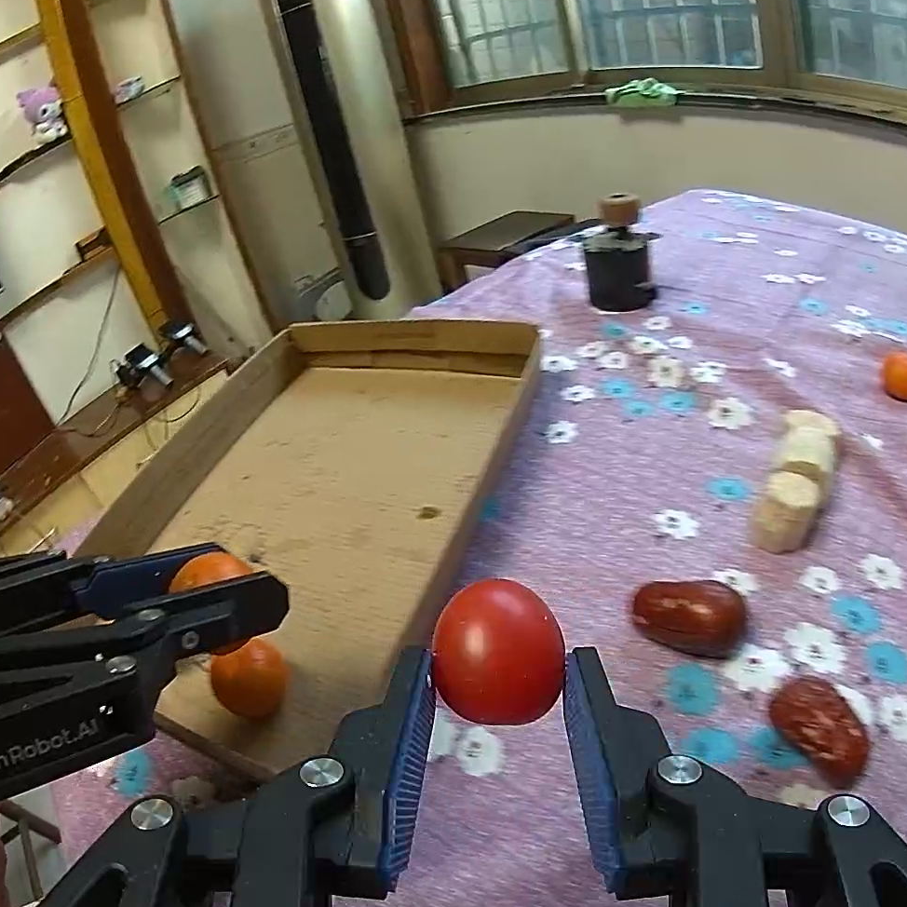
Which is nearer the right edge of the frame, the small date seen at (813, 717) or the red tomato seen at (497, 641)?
The small date.
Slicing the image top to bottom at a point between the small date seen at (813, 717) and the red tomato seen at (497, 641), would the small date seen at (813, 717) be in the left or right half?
Right.
